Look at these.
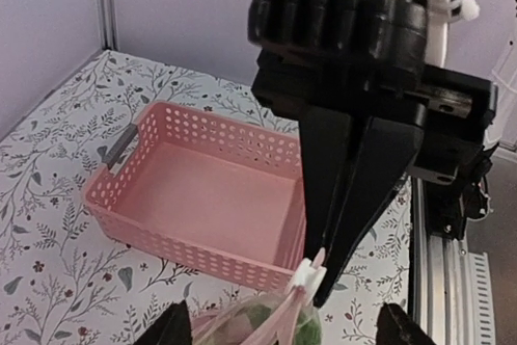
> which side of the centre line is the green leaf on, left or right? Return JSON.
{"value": "left"}
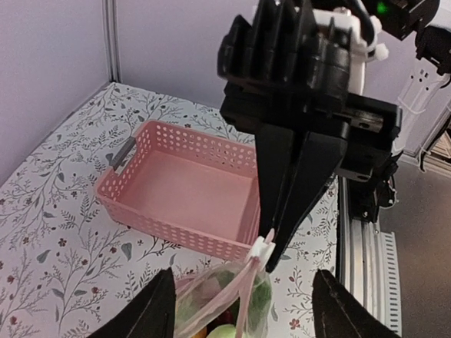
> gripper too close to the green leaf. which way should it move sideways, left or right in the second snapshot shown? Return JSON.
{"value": "right"}
